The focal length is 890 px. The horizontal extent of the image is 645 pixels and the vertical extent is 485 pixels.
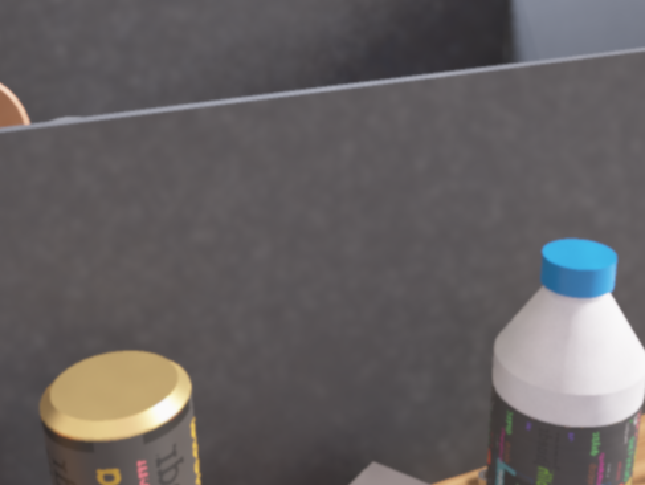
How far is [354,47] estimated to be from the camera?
79.3 centimetres

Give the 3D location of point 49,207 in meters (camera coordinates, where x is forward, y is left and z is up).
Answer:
(0.335, 0.102, 0.013)

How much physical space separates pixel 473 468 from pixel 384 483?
0.251ft

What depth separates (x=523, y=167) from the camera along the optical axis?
0.417m

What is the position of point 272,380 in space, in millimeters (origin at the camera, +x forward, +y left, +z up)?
(405, 23, -63)

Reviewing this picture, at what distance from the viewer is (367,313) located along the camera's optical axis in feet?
1.353

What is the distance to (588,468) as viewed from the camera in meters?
0.370

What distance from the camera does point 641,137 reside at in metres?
0.440

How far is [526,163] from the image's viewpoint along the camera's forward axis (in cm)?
41.7

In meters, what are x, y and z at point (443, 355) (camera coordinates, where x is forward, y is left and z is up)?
(0.441, -0.060, -0.056)

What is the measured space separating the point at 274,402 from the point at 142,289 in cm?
8.8

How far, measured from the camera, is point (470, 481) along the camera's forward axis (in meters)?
0.473

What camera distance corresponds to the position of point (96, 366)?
336 millimetres

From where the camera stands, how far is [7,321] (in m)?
0.345
